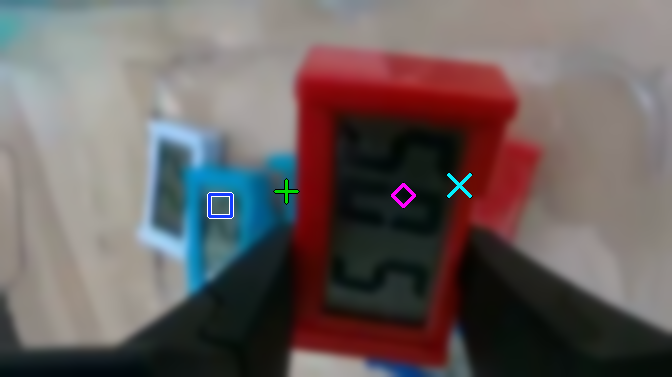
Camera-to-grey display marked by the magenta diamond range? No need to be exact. 3in
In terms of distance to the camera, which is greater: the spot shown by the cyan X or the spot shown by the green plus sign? the spot shown by the green plus sign
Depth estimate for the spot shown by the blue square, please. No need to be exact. 9in
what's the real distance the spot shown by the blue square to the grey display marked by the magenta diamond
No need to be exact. 6in
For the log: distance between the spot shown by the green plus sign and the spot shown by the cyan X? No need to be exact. 6in
